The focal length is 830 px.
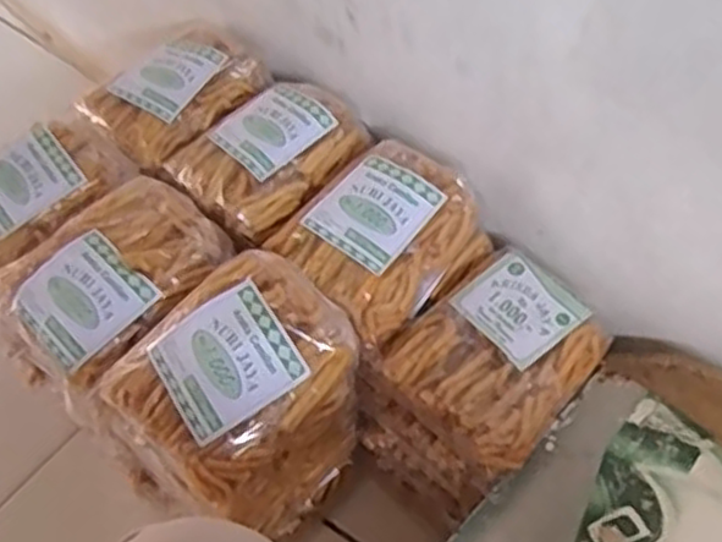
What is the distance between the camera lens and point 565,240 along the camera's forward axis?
2.420 feet

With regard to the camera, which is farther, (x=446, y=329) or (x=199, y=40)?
(x=199, y=40)

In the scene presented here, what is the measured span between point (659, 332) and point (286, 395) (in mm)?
326

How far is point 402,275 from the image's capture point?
0.721m

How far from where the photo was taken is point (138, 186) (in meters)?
0.760

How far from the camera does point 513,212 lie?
76.6cm

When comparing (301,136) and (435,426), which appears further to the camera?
(301,136)

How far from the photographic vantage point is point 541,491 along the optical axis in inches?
26.43

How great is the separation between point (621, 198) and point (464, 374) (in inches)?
7.52

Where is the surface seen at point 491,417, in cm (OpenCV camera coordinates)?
(10.6, 11.9, 68.0)

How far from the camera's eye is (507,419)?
0.679m

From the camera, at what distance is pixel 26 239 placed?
2.502ft

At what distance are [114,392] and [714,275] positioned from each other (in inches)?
18.58

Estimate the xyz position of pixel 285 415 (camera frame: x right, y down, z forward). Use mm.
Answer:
(-58, 111, 642)

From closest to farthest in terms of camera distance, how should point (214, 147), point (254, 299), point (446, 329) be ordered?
point (254, 299) < point (446, 329) < point (214, 147)

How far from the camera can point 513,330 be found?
2.344ft

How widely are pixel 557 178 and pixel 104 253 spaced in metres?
0.390

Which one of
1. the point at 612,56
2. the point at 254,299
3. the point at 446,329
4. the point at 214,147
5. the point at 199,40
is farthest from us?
the point at 199,40

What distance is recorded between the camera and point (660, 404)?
713 millimetres

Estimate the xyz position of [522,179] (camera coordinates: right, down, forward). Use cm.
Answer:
(14.2, -8.1, 73.5)

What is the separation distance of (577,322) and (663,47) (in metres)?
0.247

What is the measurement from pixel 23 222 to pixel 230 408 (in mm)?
294

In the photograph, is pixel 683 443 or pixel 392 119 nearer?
pixel 683 443
